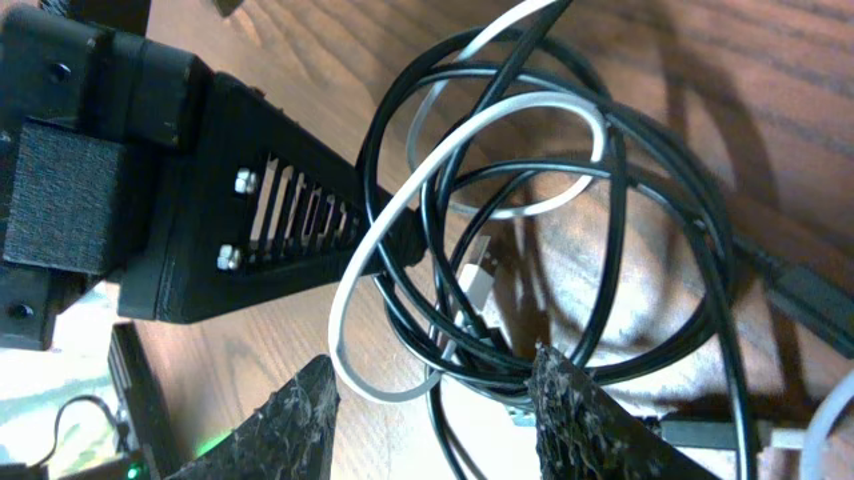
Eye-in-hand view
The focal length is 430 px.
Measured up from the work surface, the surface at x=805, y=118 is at 0 mm.
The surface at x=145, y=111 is 119 mm above the work surface.
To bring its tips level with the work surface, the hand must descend 74 mm.
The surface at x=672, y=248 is 0 mm above the work surface.
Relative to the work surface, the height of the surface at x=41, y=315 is 133 mm.
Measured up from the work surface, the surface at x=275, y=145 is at 87 mm.
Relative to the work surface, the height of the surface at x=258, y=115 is 92 mm.
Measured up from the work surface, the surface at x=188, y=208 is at 106 mm.
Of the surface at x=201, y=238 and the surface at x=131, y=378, the surface at x=201, y=238 is higher.
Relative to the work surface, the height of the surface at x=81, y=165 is 129 mm.
